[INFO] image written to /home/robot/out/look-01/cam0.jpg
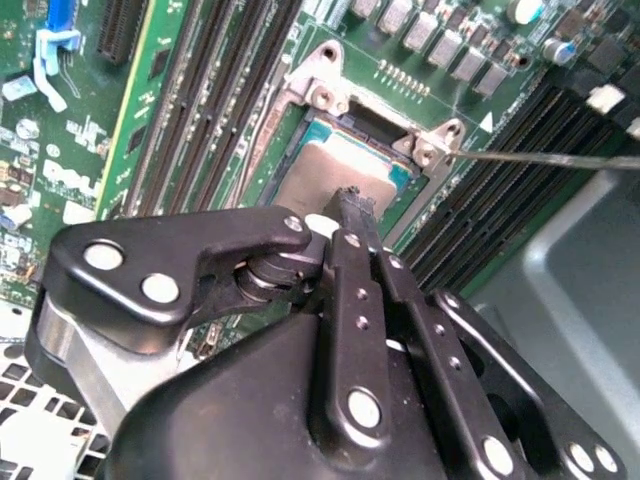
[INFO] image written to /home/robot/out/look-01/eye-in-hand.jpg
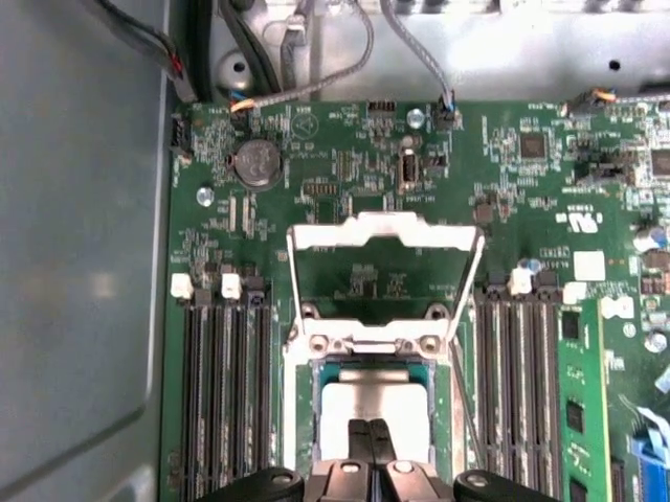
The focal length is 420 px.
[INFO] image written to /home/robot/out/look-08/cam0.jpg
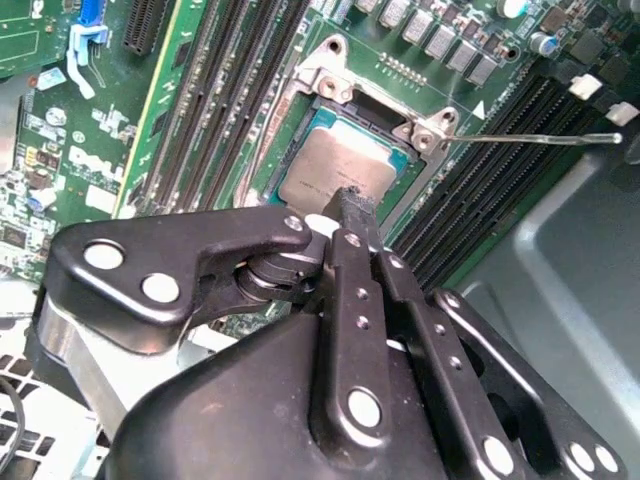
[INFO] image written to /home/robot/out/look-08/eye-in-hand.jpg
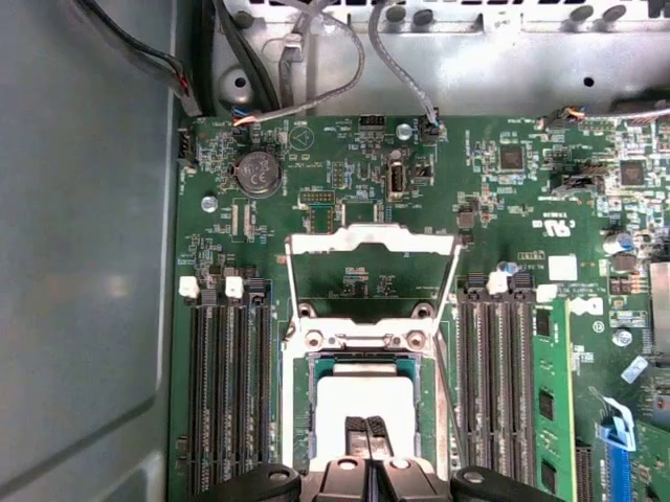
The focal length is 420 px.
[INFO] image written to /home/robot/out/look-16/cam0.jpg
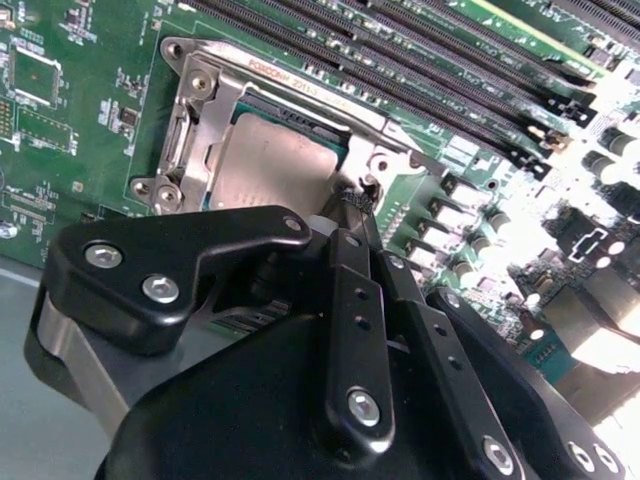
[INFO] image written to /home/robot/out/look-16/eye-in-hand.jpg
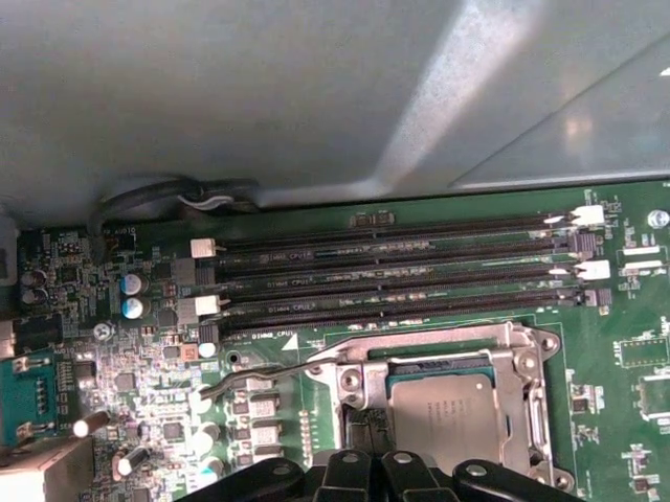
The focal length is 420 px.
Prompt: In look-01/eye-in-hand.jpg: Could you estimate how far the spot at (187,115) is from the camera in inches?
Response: 7.4

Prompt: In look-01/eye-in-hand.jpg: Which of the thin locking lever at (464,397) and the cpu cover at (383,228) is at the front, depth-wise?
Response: cpu cover

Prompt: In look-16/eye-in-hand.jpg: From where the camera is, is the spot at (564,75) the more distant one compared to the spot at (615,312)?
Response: No.

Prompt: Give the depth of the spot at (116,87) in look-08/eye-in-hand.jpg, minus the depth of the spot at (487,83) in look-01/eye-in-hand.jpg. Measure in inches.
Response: -2.0

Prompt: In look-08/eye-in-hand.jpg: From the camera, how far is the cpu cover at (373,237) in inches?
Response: 5.6

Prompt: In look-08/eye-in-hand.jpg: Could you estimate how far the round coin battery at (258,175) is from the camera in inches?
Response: 7.7

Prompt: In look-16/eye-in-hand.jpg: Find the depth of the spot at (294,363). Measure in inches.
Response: 6.5

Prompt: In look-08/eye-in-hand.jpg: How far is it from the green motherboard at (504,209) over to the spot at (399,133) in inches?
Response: 2.5

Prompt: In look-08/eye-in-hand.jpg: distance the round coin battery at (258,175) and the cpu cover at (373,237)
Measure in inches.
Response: 3.1

